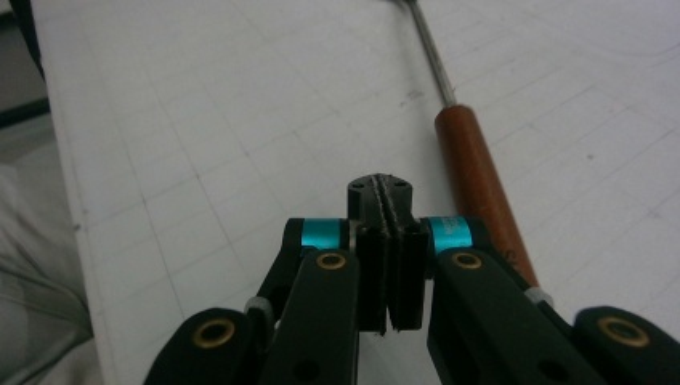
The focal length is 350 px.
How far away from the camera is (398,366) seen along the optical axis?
107 mm

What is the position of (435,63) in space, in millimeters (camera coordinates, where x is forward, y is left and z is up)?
(194, -53, 72)

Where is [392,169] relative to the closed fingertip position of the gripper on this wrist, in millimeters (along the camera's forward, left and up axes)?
(40, -14, 16)

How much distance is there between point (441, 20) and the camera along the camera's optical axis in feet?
0.729

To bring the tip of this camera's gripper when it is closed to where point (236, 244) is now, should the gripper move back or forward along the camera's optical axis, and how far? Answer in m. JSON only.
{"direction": "forward", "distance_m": 0.022}

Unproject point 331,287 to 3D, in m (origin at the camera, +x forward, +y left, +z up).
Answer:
(0.062, 0.002, -0.017)

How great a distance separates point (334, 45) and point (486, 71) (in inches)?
3.50

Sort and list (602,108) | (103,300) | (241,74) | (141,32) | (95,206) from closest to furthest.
(103,300), (95,206), (602,108), (241,74), (141,32)

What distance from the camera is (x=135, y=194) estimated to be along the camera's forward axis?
15.0 centimetres

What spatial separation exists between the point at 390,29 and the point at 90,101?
17.9 cm

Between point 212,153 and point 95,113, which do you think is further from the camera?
point 95,113

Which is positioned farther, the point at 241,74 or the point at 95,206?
the point at 241,74

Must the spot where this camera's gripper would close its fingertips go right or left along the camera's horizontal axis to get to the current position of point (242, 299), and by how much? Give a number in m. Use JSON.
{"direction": "left", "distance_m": 0.043}

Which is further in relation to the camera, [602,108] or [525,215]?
[602,108]

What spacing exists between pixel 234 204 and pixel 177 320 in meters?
0.048

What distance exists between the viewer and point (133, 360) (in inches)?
4.39

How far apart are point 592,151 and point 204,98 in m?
0.190

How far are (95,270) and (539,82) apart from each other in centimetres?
22.2

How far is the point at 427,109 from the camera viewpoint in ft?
0.568

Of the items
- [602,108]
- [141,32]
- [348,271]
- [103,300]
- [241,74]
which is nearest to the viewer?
[348,271]

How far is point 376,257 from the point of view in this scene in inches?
3.03

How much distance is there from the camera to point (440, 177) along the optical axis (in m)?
0.148

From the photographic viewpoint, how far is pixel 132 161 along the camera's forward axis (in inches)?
6.38

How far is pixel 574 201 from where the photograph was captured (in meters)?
0.138

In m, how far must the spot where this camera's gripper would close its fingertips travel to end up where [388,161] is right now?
0.049

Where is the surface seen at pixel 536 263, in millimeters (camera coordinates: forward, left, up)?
(124, -70, -26)

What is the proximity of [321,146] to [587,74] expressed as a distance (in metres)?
0.148
